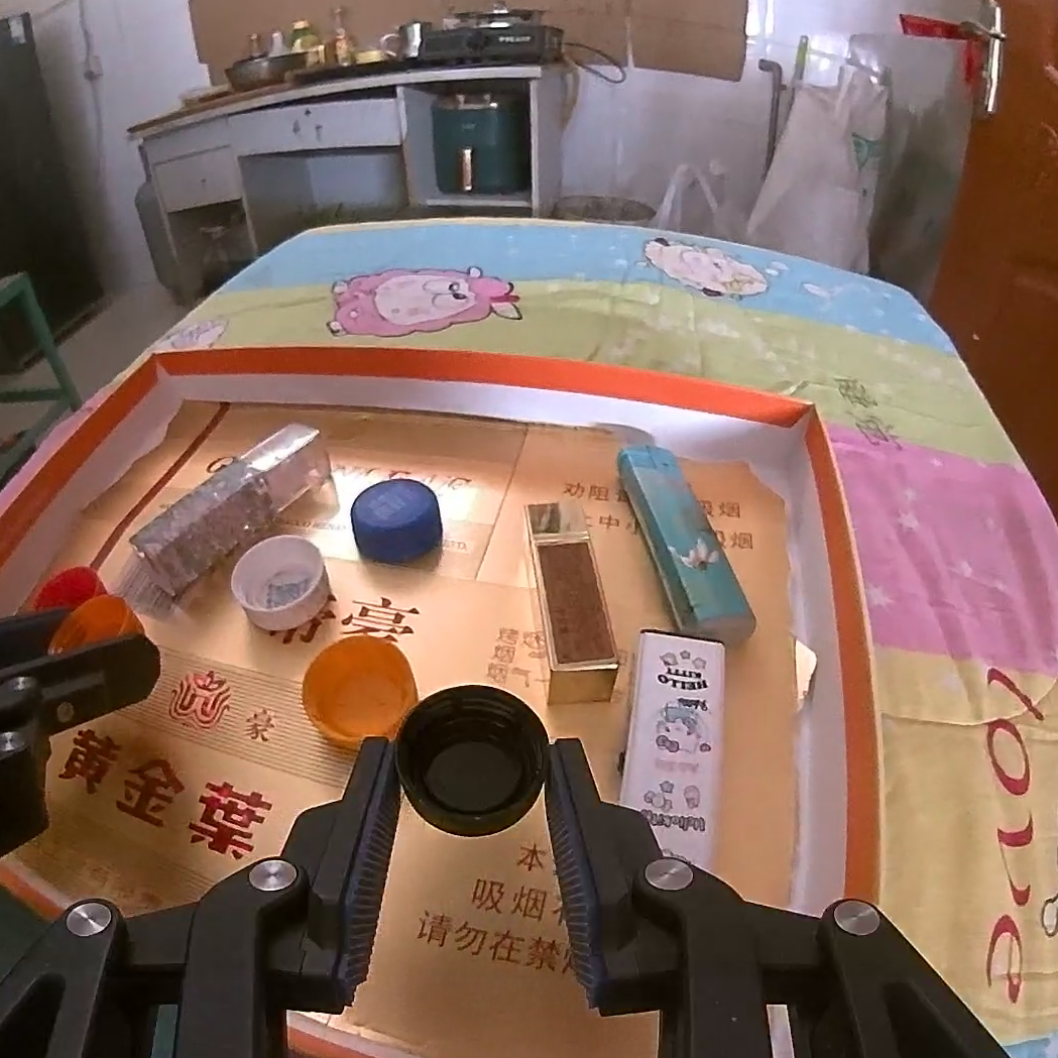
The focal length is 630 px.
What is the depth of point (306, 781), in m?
0.157
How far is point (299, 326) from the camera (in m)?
0.335
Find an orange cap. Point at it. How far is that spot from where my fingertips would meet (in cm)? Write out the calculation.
Where the fingertips would meet: pixel (482, 767), depth ≈ 12.9 cm
Orange cap: pixel (356, 685), depth ≈ 16.5 cm
Ahead = object depth - fingertip depth = 16.5 - 12.9 = 3.6 cm
Right of the fingertips ≈ -3.4 cm
Down from the fingertips ≈ -1.2 cm
Total distance = √(ahead² + right² + down²) = √(3.6² + (-3.4)² + (-1.2)²) = 5.1 cm
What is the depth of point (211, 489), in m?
0.202
